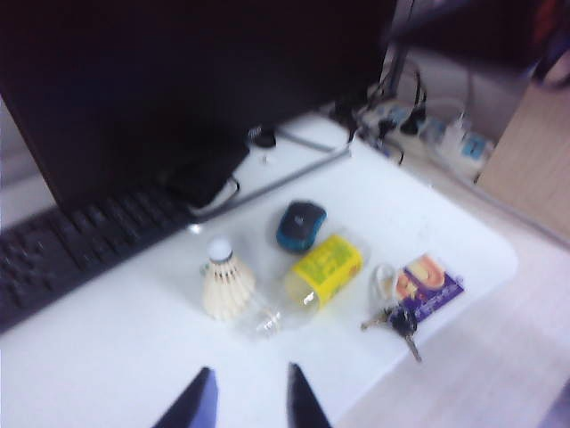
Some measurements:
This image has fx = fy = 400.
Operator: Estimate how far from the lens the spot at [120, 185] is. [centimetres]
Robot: Around 50.8 centimetres.
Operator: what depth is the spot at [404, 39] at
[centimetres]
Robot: Around 26.3 centimetres.
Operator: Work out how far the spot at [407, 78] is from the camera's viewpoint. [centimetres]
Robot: Around 87.5 centimetres.
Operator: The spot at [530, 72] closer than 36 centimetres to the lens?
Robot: Yes.
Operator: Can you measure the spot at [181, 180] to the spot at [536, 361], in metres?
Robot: Around 0.555 metres.
